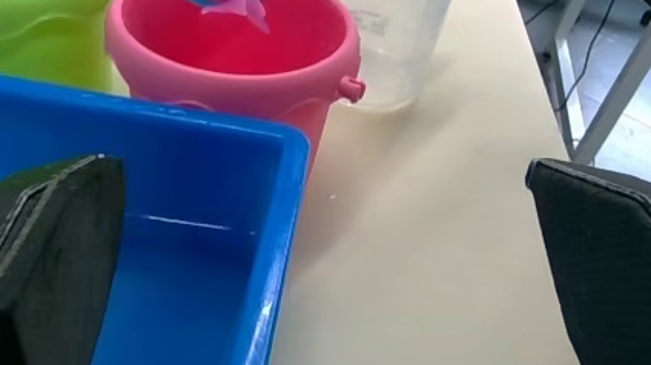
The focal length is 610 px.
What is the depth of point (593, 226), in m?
0.08
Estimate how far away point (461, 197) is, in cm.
33.9
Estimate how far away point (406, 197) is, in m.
0.33
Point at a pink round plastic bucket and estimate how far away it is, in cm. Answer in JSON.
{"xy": [257, 80], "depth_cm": 23.4}
